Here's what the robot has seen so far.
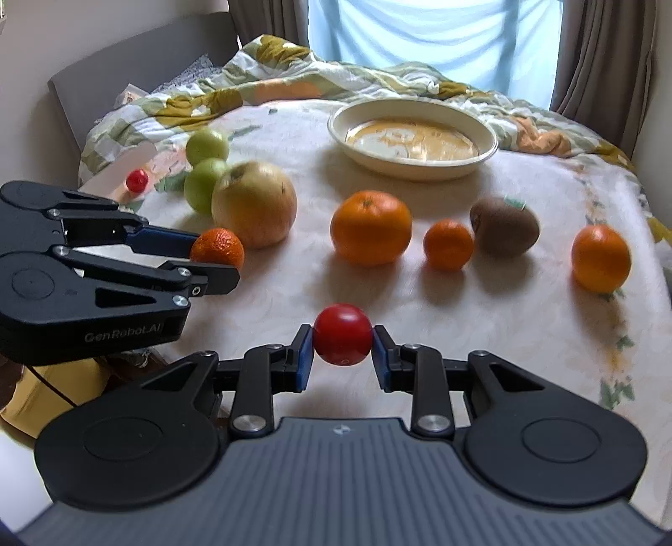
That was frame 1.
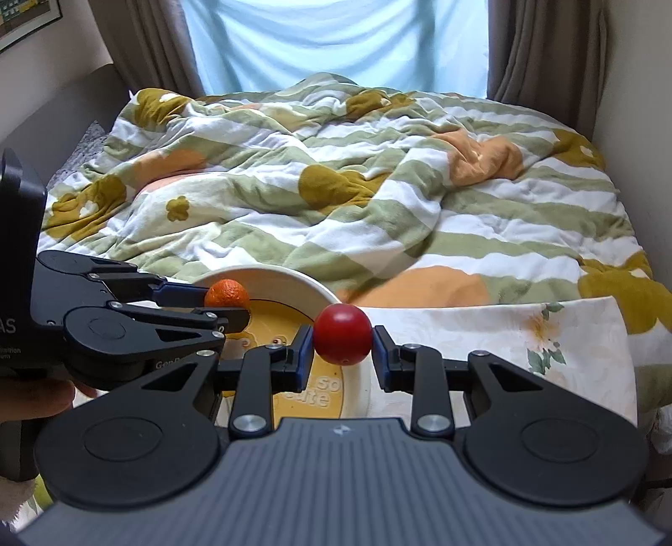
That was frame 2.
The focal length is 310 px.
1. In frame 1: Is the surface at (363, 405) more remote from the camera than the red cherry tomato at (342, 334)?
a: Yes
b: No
a
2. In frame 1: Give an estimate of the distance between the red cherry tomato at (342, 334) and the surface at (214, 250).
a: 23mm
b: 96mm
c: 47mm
b
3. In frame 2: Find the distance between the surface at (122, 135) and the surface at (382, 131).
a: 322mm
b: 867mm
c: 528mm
b
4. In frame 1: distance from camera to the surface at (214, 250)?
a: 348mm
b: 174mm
b
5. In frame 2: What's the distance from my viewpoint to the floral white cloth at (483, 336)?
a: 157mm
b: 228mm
b
